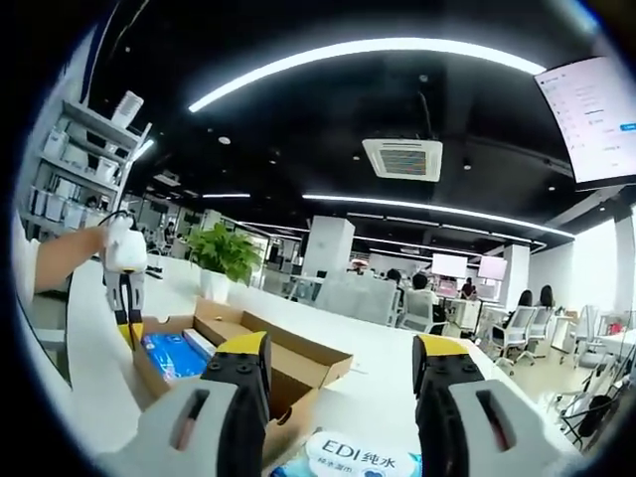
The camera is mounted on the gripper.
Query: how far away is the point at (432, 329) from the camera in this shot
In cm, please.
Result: Roughly 216.6 centimeters.
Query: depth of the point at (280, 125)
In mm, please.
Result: Roughly 2482 millimeters.
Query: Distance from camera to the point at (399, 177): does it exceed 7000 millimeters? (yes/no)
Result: No.
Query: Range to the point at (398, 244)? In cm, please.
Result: Roughly 475.6 centimeters.
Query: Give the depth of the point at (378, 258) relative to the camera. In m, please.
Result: Roughly 4.834 meters.
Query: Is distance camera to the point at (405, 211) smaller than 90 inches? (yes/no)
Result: No.
